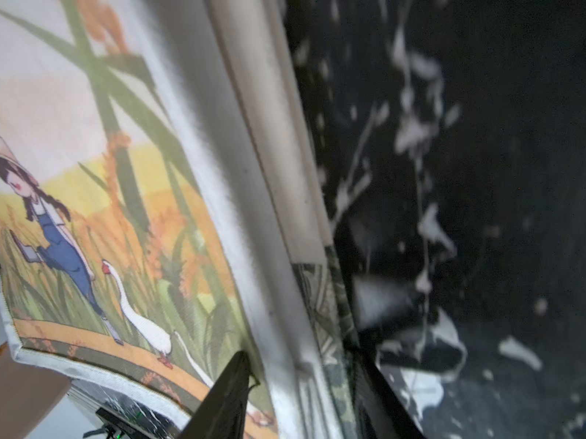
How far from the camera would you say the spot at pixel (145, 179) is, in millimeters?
88 millimeters
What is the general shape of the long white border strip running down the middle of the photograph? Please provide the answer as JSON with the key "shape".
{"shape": "long and narrow"}
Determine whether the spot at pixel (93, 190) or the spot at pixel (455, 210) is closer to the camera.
the spot at pixel (455, 210)
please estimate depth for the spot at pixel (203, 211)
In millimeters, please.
84 millimeters
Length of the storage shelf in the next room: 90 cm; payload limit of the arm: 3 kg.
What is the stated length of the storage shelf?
The stated length of the storage shelf is 90 cm.
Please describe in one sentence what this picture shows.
The picture shows a close view of dark gripper tips at the pale edge of an item printed with an illustrated countryside scene, beside a black surface with whitish marbled markings.
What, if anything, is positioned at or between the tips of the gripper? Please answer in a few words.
The edge of a printed item
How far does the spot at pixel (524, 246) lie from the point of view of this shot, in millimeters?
57 millimeters
